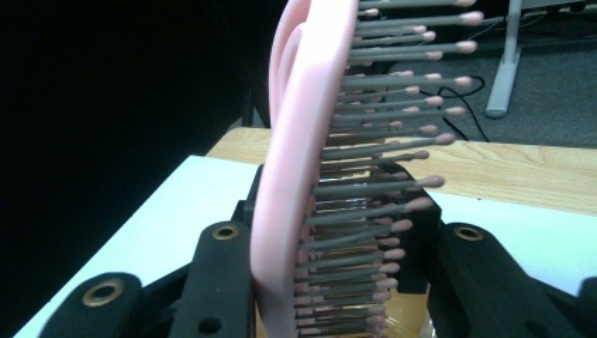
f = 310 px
How far is the brush located at (x=303, y=141) from where the picture was taken in mm? Roughly is fine. Answer in JSON.
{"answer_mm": 57}
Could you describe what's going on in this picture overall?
A pink item with rows of grey, round-tipped bristles is held upright close to the camera, between black gripper parts. Behind it are a white surface and a light wooden edge. Farther back there is a grey floor with a dark cable, and the left side is very dark.
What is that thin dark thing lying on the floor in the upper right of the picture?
It looks like a black cable.
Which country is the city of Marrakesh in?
Morocco
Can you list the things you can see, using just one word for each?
Hairbrush, gripper, table, cable, floor
How far is the spot at pixel (x=548, y=223) from me, looking through this camera in mm? Roughly is fine. Answer in JSON.
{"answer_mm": 229}
If you measured straight from the brush located at (x=303, y=141) to the spot at pixel (x=548, y=223) with a ruler, what would you get in mm? Roughly is fine. Answer in JSON.
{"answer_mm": 259}
depth from camera for the spot at pixel (x=182, y=264)
In mm, please. Roughly is fine. Answer in JSON.
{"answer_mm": 322}
